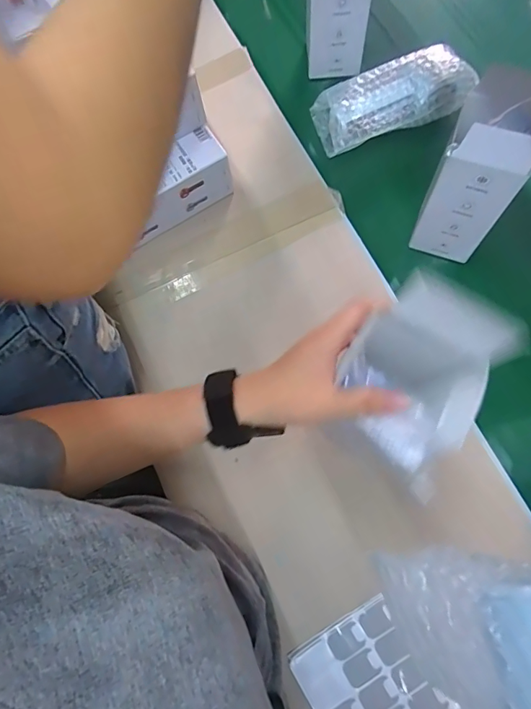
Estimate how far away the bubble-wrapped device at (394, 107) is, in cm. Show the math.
Opposite edges: (315, 131), (473, 69)
True size ≈ 21.6 cm
Size in the image = √((473 - 315)² + (131 - 69)²) = 170 px
Focal length ≈ 440 px
Depth = focal length · true size / size in the image = 440 · 21.6 / 170 = 55.9 cm
